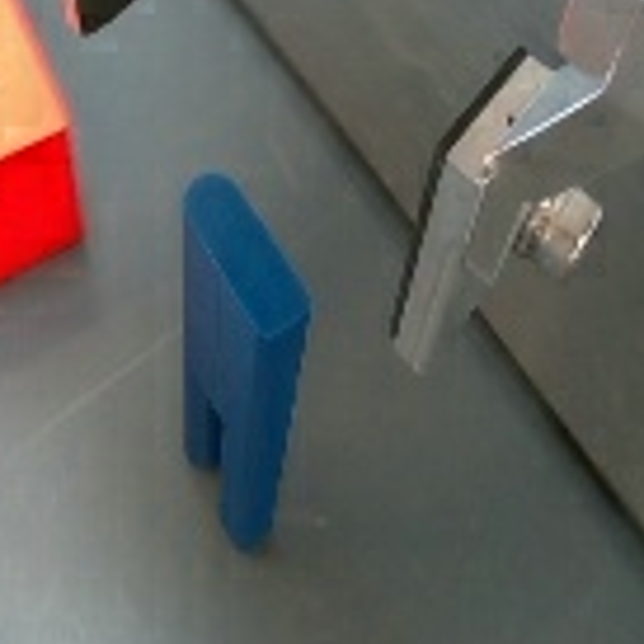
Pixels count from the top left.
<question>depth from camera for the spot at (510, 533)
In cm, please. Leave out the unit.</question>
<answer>26.6</answer>
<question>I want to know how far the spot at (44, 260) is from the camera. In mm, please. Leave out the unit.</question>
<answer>284</answer>
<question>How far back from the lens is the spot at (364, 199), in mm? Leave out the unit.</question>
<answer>321</answer>
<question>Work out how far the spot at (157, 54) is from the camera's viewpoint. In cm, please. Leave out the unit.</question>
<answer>34.2</answer>
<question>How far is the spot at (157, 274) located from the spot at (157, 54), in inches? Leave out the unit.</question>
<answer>3.9</answer>
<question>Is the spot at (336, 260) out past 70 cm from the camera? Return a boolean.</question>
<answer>false</answer>
